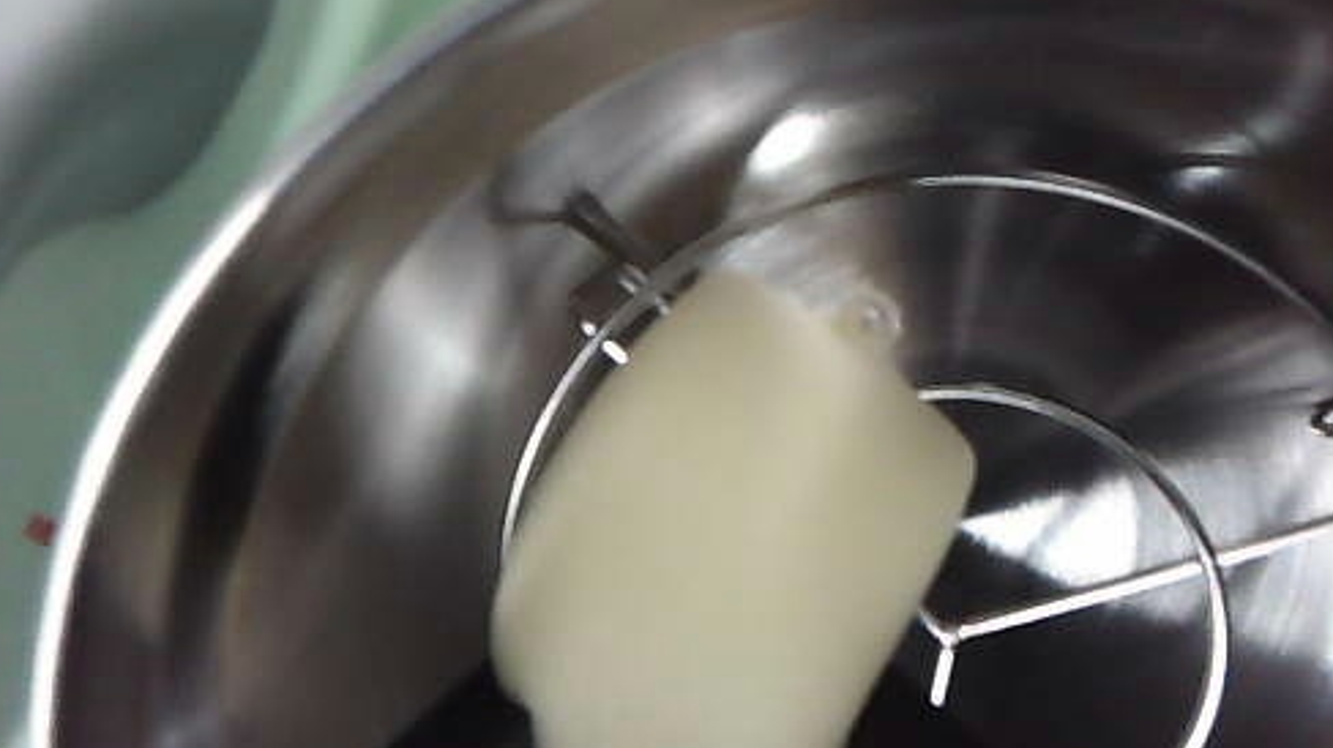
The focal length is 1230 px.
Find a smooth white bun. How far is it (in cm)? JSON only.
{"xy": [725, 601], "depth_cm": 9.6}
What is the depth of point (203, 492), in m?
0.109
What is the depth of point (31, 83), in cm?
10.7
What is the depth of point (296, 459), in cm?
12.0
